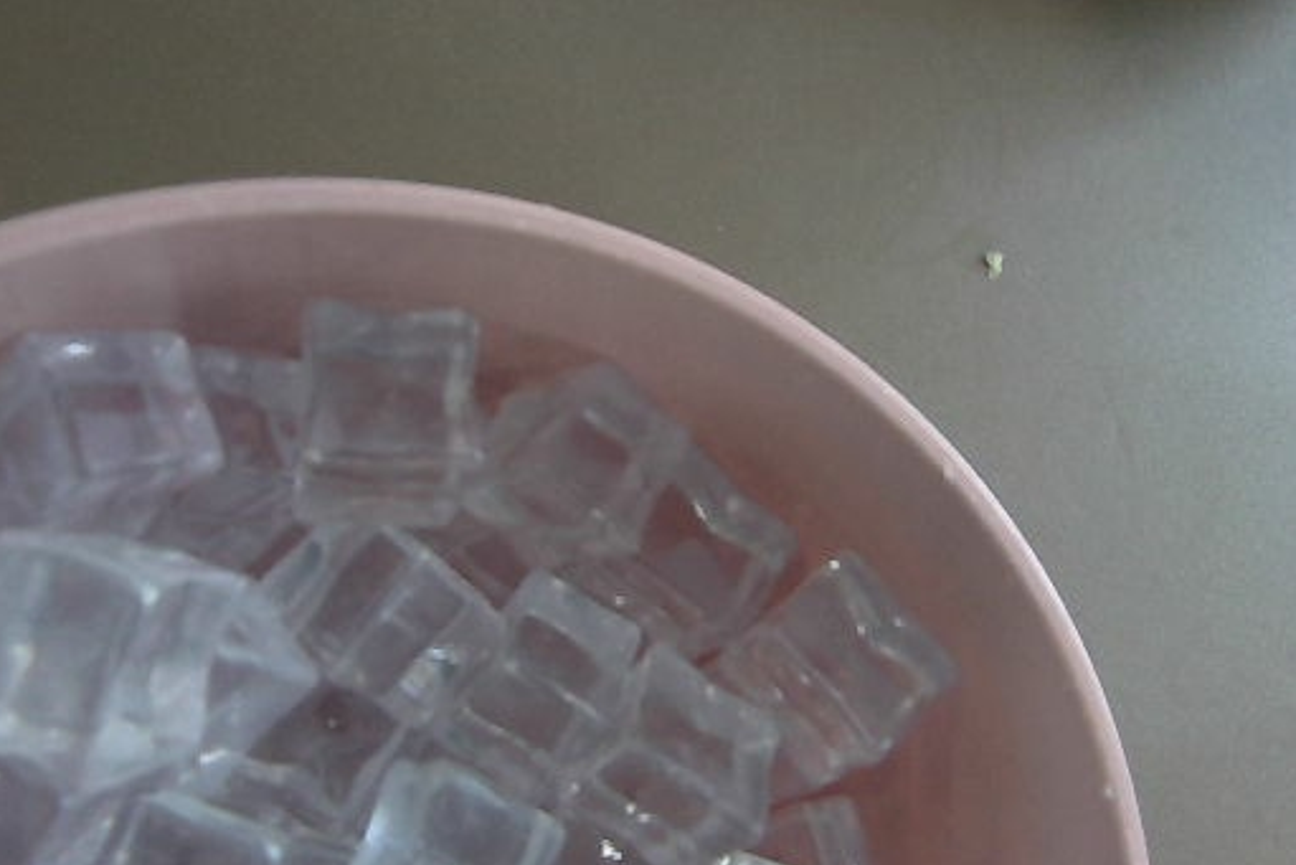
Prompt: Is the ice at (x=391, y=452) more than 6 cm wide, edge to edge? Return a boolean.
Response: false

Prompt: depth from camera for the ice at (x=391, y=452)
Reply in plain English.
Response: Estimated at 15.6 cm.

